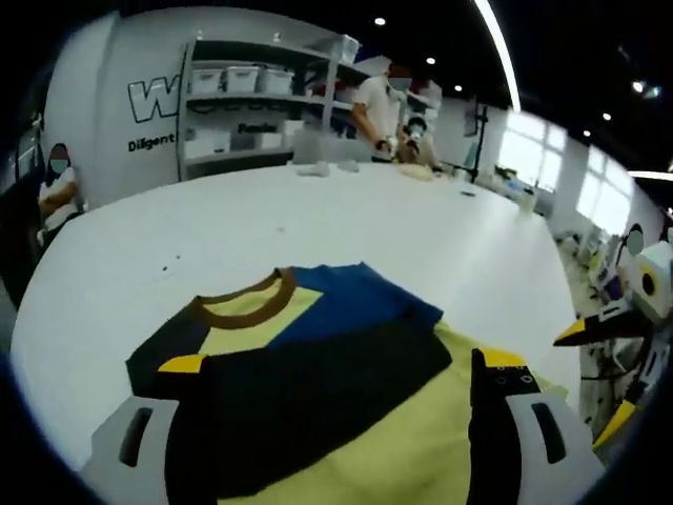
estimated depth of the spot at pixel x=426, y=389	170 millimetres
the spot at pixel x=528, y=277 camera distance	373 millimetres
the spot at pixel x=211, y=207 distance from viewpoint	476 millimetres
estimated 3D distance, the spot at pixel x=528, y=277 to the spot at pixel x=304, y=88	3123 millimetres
